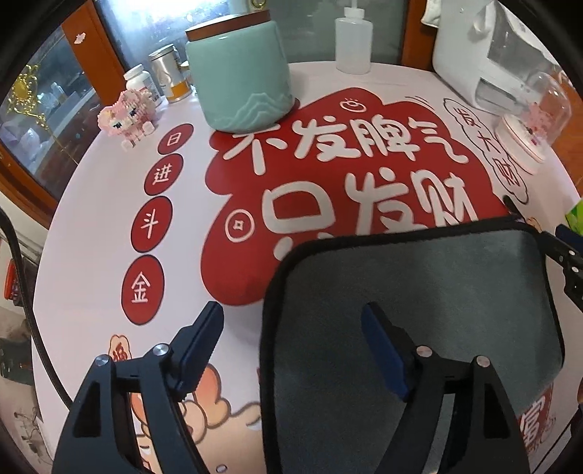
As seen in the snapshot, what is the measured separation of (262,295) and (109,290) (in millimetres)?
163

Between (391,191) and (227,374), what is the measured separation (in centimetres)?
19.9

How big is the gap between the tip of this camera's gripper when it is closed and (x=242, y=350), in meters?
0.050

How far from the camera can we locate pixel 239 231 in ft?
0.587

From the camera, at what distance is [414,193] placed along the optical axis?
0.179 m

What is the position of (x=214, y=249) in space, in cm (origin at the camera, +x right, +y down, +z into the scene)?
(-6.1, 0.2, 17.5)

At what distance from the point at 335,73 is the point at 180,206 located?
32.4 cm

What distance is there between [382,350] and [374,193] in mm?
139

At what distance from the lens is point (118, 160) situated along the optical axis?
0.254 m

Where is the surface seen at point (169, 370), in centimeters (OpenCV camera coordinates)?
(-4.3, 4.4, 6.4)

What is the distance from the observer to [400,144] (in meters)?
0.207

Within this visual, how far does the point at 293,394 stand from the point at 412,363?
87 millimetres

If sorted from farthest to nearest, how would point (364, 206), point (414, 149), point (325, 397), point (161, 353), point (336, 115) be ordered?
point (336, 115), point (414, 149), point (364, 206), point (325, 397), point (161, 353)

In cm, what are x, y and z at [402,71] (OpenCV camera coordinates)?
(22.3, -34.7, 29.9)

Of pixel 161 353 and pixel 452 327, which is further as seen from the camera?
pixel 452 327

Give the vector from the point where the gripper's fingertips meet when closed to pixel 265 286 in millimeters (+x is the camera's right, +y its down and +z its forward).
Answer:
(-17, -7, 28)

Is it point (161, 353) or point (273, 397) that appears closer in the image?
point (161, 353)

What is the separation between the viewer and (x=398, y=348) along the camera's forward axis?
75 millimetres

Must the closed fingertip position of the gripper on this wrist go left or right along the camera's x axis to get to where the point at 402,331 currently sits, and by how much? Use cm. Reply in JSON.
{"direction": "right", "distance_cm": 4.9}

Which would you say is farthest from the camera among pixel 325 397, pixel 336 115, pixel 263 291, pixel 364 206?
pixel 336 115

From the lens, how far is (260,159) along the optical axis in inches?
8.29

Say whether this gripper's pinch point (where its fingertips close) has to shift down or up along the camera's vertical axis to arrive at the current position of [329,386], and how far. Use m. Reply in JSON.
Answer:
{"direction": "down", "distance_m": 0.054}

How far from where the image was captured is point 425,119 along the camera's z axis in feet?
0.742

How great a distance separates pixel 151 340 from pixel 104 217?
0.576 feet

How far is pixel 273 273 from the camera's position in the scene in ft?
0.531

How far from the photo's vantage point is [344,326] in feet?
0.445

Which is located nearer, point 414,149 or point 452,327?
point 452,327
